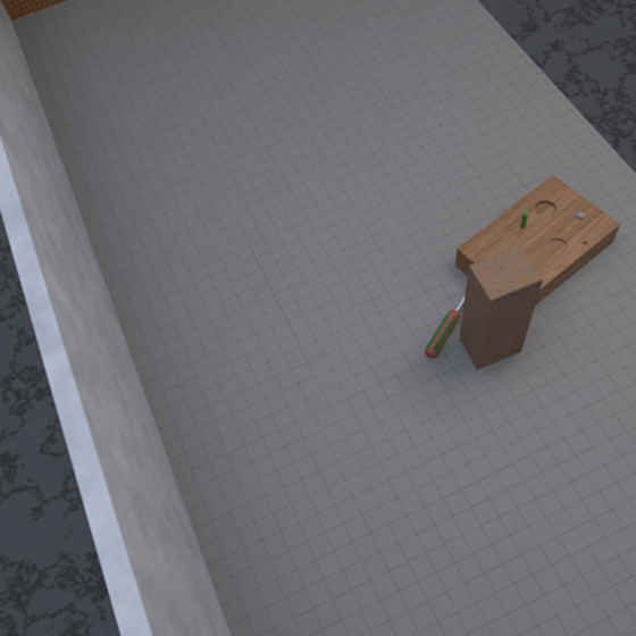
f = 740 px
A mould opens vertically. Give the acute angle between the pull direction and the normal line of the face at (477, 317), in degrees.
90
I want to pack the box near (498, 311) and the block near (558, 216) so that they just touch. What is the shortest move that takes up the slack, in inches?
0.6
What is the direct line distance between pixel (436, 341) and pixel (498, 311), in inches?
5.6
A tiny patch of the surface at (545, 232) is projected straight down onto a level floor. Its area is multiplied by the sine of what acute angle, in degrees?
90
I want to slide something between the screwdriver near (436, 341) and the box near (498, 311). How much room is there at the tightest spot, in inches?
0.4
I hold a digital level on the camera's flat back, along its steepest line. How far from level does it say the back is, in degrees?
30
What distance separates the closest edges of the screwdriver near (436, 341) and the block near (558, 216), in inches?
0.2
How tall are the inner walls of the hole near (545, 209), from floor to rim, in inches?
0.2
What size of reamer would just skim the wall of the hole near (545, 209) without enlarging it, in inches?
1.2
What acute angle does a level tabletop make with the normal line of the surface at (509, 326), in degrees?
0
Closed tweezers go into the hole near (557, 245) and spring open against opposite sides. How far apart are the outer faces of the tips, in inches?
1.0
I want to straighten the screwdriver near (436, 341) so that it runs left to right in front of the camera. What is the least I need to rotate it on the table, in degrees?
58
